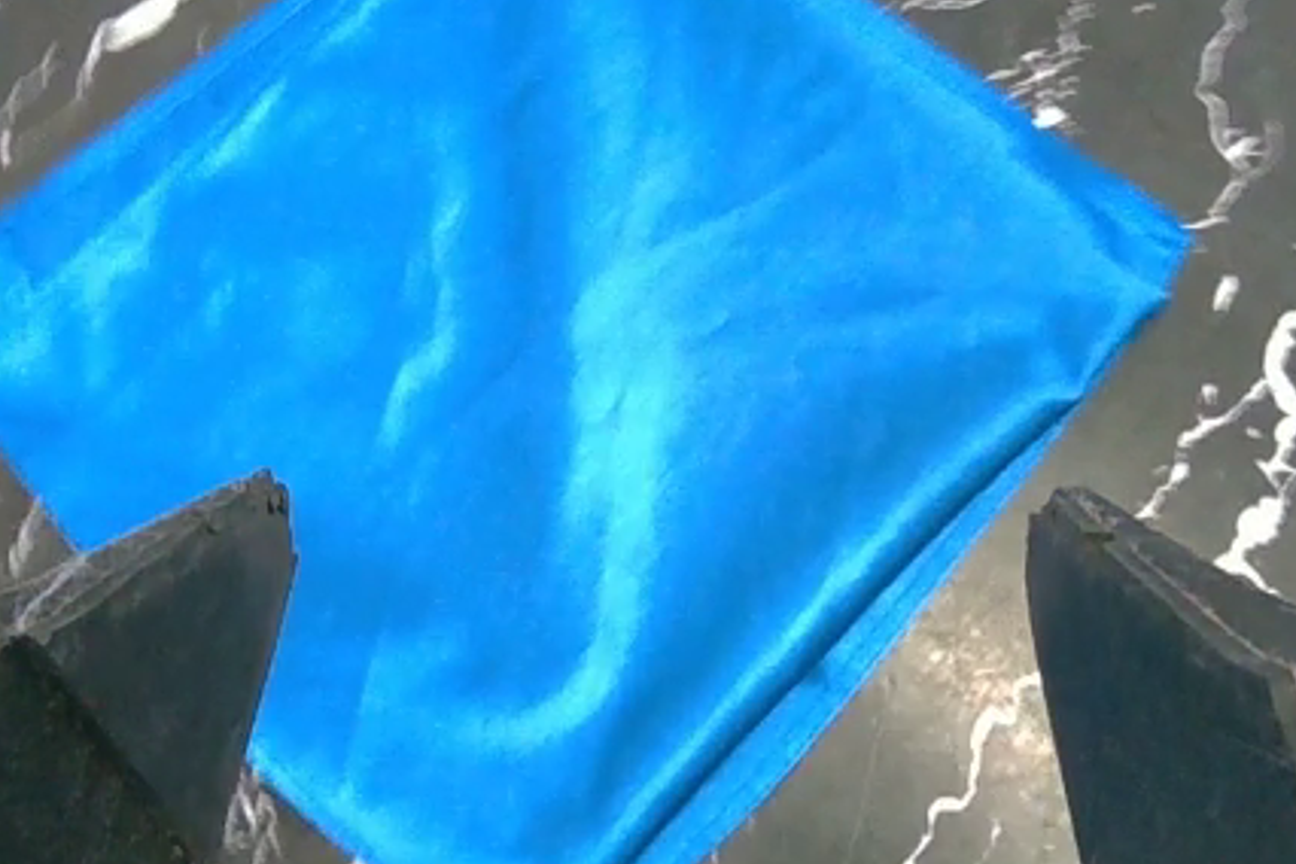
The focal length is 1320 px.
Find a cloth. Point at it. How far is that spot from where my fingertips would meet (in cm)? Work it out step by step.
Where the fingertips would meet: pixel (647, 513), depth ≈ 14.9 cm
Cloth: pixel (576, 250), depth ≈ 36.2 cm
Ahead = object depth - fingertip depth = 36.2 - 14.9 = 21.3 cm
Right of the fingertips ≈ -3.1 cm
Down from the fingertips ≈ -4.7 cm
Distance = √(ahead² + right² + down²) = √(21.3² + (-3.1)² + (-4.7)²) = 22.0 cm
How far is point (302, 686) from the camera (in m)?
0.328
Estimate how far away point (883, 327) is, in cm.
34.8
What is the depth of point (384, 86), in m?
0.382
